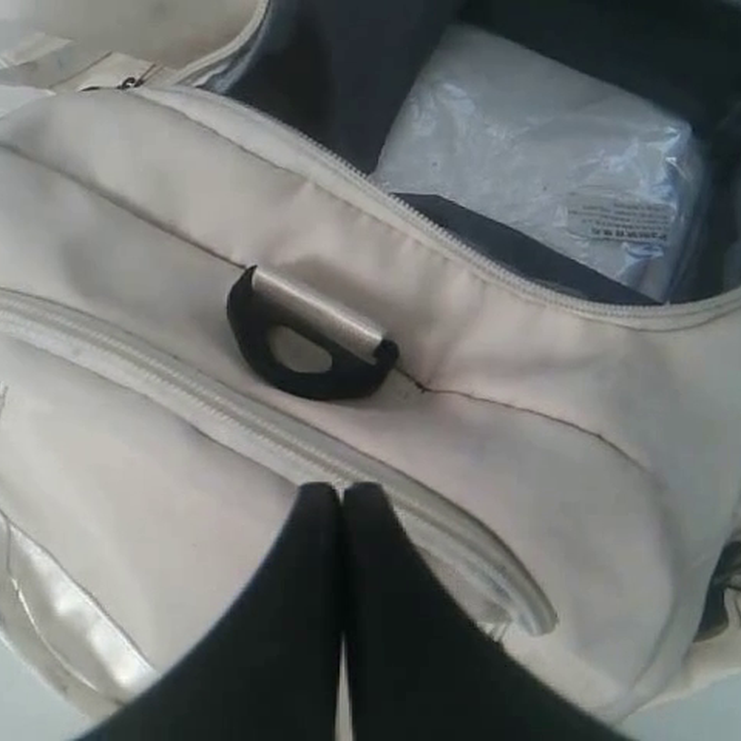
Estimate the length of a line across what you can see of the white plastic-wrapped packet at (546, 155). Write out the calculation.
Physical size ≈ 16.7 cm
Edges: (408, 100), (693, 215)
Apparent size = √((693 − 408)² + (215 − 100)²) = 307 px
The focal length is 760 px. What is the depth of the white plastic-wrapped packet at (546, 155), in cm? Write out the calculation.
Distance = focal length × physical size / apparent size = 760 × 16.7 / 307 = 41.3 cm
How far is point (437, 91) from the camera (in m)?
0.445
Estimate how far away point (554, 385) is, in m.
0.195
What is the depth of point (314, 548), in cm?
9.3
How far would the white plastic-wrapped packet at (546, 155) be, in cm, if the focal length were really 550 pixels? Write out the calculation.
Distance = focal length × physical size / apparent size = 550 × 16.7 / 307 = 29.9 cm
